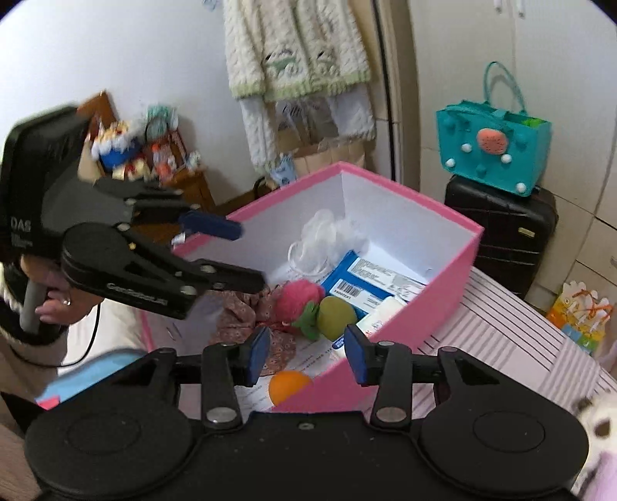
Q: Given the point at (230, 328) and the point at (181, 312), return the one closer to the camera.
a: the point at (181, 312) b: the point at (230, 328)
A: a
Q: How much is the distance from the point at (180, 167) to the point at (286, 403)?
a: 0.78 m b: 1.30 m
A: b
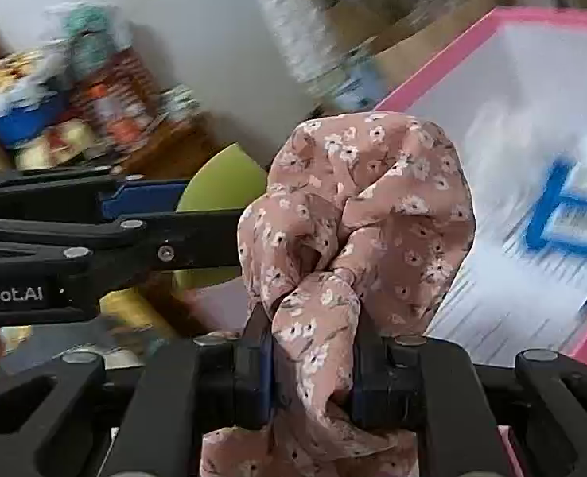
Q: Given the point at (471, 1) and the point at (543, 184), return the one closer to the camera.
a: the point at (543, 184) b: the point at (471, 1)
A: a
Q: How much is the distance from the point at (274, 466) to the point at (42, 154)?
a: 2.76 m b: 5.63 m c: 1.36 m
A: c
